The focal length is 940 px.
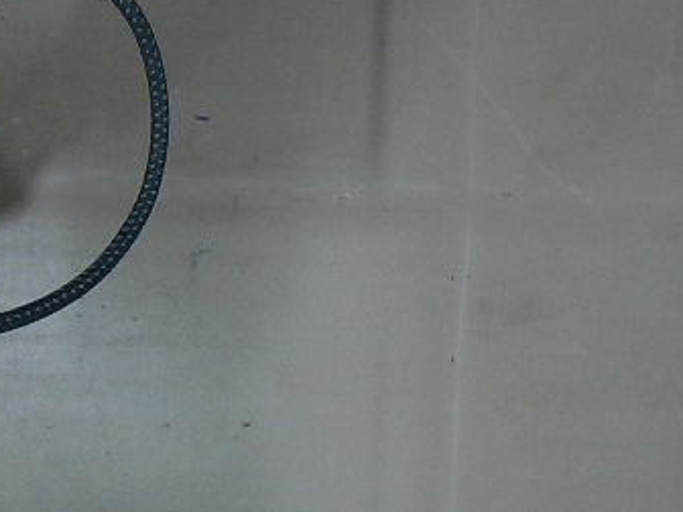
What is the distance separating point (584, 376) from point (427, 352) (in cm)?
7.3

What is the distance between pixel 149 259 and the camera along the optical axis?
0.434 m

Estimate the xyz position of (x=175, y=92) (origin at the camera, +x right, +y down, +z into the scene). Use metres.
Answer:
(-0.073, -0.072, 0.424)

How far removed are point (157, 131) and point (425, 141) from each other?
120 millimetres

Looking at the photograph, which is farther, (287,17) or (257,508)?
(257,508)

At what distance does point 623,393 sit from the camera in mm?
423

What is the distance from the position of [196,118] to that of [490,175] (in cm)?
13.4

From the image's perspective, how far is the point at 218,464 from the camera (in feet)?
1.453

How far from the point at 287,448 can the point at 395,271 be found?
9.7cm

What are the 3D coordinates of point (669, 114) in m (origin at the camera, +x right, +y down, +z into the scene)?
(0.145, -0.062, 0.407)

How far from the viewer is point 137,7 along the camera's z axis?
1.379ft

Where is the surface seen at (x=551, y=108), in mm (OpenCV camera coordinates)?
(93, -65, 411)

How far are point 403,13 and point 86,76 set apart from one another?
5.62 inches

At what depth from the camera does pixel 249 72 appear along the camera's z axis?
16.54 inches

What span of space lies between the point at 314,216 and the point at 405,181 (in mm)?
44

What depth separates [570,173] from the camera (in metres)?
0.414

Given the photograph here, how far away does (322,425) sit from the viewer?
43.7 centimetres

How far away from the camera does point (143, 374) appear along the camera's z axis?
441 mm

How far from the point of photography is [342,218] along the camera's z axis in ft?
1.393

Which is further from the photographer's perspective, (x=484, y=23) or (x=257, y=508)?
(x=257, y=508)

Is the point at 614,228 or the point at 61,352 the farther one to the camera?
the point at 61,352
